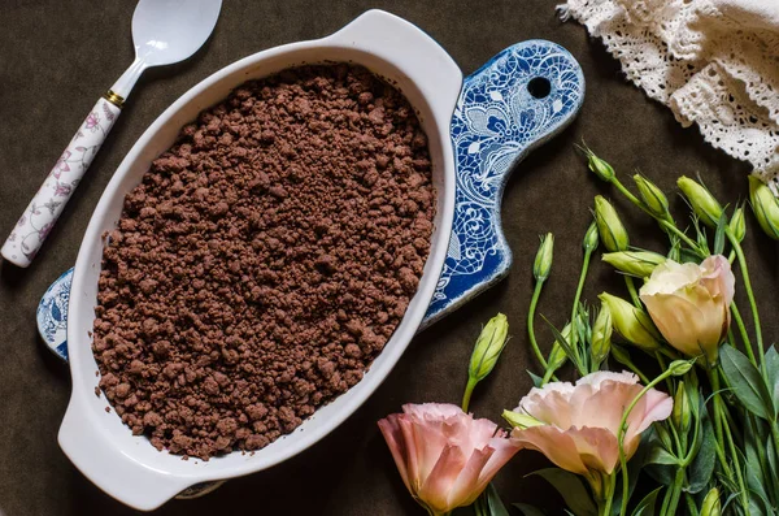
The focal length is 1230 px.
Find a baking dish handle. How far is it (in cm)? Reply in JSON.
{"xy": [407, 56], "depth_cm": 59.4}
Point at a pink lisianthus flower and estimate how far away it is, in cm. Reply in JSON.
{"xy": [587, 421], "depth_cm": 56.9}
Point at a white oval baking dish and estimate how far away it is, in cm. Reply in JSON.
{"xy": [90, 412], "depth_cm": 58.3}
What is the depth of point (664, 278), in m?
0.594
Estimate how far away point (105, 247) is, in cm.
59.5
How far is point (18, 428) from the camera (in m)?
0.662
